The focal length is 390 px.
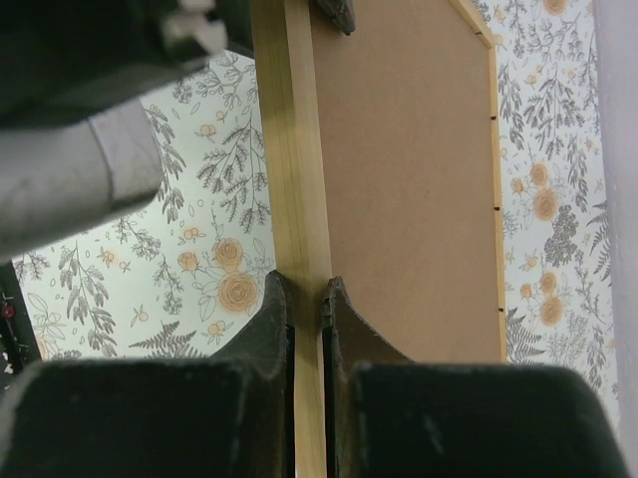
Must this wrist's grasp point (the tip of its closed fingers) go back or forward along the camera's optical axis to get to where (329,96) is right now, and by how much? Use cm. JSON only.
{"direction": "forward", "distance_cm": 1.9}

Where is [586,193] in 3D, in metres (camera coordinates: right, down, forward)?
(0.370, -0.064, 0.531)

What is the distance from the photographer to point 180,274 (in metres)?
0.372

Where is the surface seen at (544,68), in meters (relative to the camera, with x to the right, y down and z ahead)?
(0.288, -0.218, 0.489)

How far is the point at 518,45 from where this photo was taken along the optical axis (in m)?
0.474

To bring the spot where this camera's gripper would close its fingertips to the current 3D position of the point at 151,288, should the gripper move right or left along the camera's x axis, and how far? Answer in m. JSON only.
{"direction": "left", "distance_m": 0.154}

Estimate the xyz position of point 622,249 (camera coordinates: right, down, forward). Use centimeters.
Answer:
(43.4, 1.3, 54.9)

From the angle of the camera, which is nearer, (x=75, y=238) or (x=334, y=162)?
(x=334, y=162)

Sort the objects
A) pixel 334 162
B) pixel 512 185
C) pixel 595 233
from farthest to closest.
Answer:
pixel 595 233 → pixel 512 185 → pixel 334 162

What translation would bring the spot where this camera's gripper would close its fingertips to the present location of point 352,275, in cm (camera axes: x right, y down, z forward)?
(1.9, -0.1, 3.9)

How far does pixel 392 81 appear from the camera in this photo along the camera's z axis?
0.748 ft

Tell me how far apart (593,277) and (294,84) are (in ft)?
1.929

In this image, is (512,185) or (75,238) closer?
(75,238)

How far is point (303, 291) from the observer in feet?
0.441

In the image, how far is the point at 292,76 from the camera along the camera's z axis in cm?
13.1

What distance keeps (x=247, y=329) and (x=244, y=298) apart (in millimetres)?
306

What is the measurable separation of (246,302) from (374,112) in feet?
0.819

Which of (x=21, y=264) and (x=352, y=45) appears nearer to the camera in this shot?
(x=352, y=45)

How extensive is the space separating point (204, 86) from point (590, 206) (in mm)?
522

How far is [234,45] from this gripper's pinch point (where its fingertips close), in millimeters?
92

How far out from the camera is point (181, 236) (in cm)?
37.0

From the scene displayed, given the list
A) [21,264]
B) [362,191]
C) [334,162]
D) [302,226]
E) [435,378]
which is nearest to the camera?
[435,378]

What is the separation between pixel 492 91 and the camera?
1.460 ft

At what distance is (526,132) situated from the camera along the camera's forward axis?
1.605ft

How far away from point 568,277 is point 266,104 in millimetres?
549

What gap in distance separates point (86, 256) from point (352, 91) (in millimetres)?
287

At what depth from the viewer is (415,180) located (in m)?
0.257
